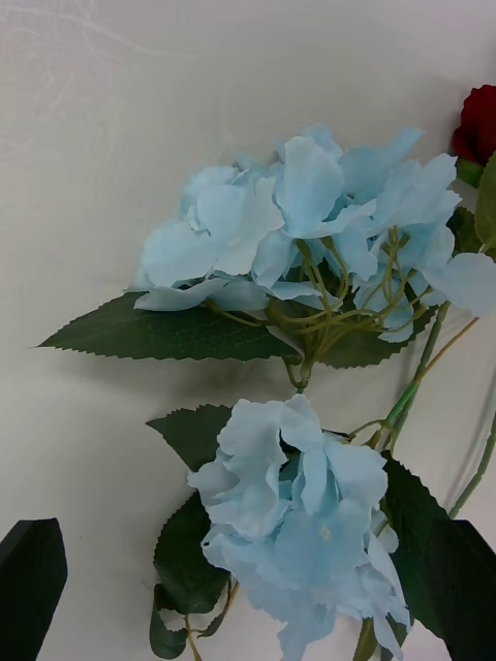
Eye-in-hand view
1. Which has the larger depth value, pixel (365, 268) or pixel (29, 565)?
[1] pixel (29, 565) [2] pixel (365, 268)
[2]
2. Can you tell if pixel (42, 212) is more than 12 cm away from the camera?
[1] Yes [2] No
[1]
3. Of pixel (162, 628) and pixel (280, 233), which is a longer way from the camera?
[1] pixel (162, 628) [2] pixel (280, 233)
[1]
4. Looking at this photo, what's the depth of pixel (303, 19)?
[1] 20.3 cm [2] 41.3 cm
[1]
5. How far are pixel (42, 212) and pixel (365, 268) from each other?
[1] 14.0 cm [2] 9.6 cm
[1]
